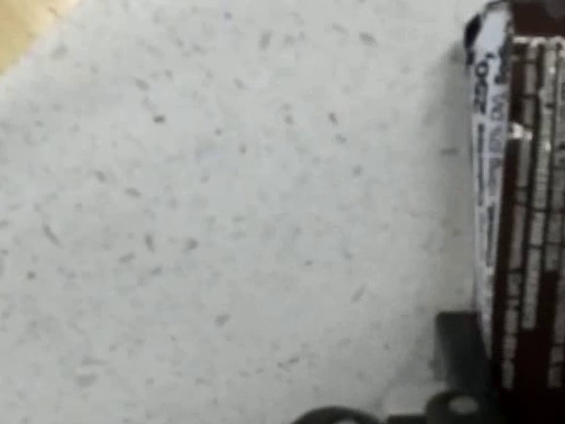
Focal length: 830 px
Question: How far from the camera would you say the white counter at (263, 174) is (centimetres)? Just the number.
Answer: 16.3

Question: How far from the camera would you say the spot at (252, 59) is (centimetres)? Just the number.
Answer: 15.8

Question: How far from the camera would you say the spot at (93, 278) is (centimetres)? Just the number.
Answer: 17.1

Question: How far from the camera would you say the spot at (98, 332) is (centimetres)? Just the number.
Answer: 17.3

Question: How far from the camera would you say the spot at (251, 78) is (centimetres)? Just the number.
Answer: 15.9

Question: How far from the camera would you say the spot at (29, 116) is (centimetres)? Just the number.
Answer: 16.4

